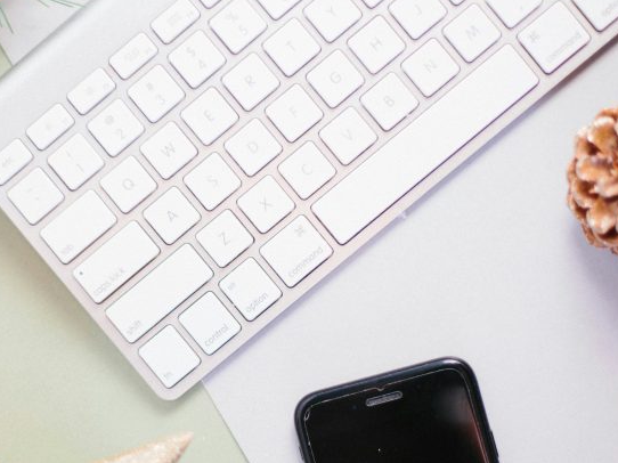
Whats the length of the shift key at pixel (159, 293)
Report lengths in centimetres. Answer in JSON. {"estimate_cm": 3.9}
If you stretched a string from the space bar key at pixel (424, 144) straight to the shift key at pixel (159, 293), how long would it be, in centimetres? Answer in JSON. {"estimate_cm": 10.9}
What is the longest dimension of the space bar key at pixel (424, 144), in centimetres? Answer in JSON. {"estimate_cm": 9.1}
